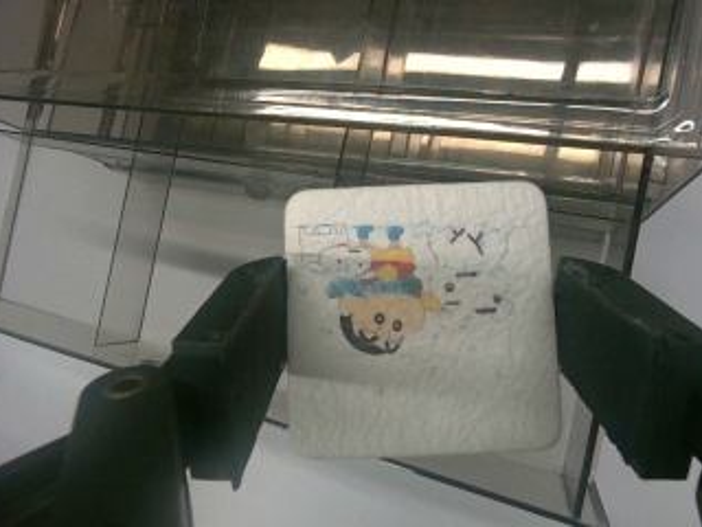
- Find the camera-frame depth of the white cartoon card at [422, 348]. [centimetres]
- about 8.5 cm
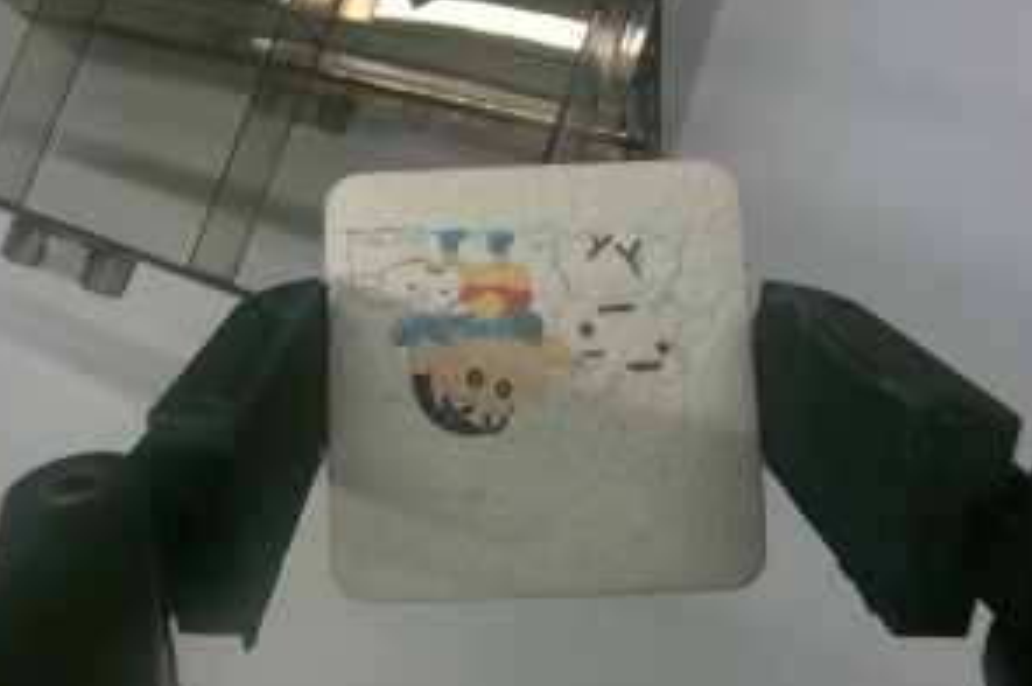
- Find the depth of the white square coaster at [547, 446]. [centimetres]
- about 8.5 cm
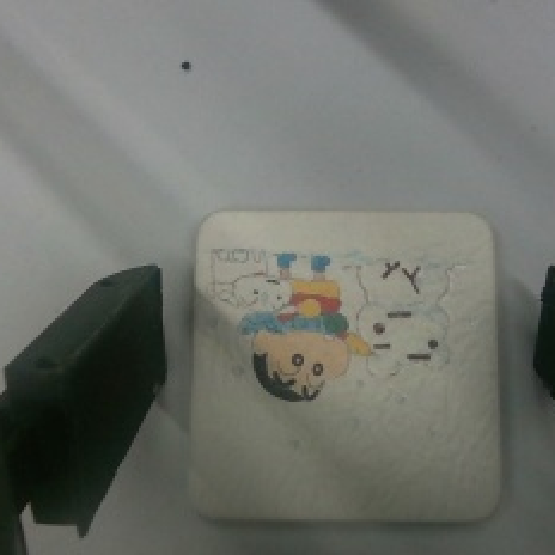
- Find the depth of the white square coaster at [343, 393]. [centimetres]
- about 10.0 cm
